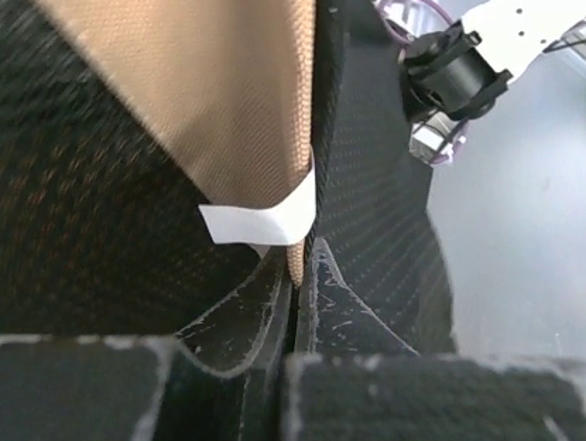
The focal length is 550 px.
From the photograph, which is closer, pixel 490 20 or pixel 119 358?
pixel 119 358

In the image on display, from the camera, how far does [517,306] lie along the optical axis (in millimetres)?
669

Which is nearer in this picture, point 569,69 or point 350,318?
point 350,318

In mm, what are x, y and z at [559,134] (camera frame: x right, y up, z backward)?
(394, 126, -786)

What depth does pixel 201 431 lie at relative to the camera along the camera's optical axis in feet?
0.156

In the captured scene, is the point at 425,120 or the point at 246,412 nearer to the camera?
the point at 246,412

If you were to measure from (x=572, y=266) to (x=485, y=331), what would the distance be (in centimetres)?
20.8

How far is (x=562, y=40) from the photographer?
80.4 cm

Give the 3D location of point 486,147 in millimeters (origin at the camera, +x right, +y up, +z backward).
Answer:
(249, 94, -694)

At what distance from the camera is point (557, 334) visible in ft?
2.295

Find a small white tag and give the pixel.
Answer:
(259, 222)

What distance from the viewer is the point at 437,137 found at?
2.085ft

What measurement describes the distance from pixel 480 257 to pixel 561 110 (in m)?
0.314

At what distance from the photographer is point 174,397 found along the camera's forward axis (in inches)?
1.56

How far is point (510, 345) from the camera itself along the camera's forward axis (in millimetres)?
650

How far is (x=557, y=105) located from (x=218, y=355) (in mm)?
849

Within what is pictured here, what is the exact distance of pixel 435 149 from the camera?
636 millimetres

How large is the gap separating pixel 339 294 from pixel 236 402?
5.6 centimetres
